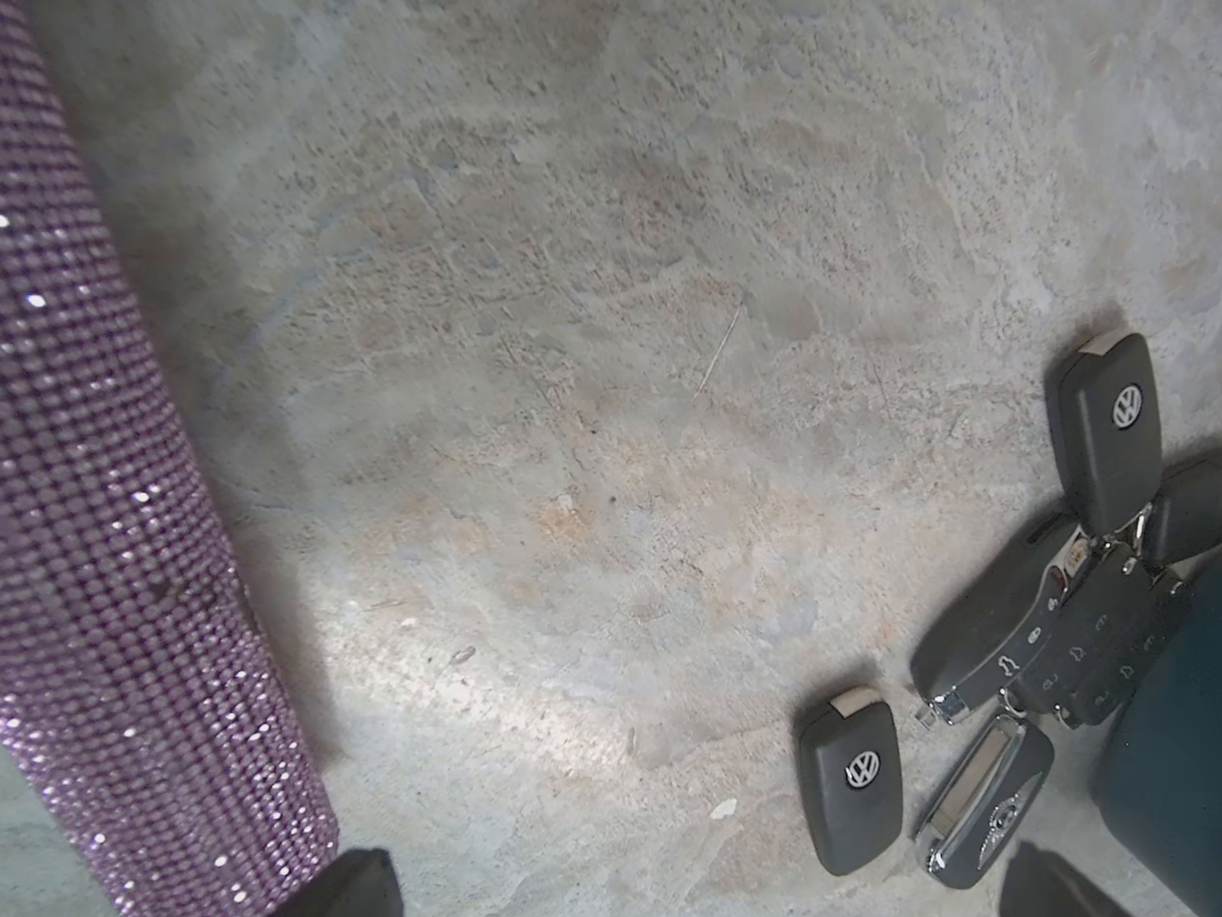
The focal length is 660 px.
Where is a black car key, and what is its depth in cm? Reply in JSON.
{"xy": [1104, 404], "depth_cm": 20.1}
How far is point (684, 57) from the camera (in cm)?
13.7
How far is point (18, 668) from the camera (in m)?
0.094
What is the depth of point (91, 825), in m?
0.106
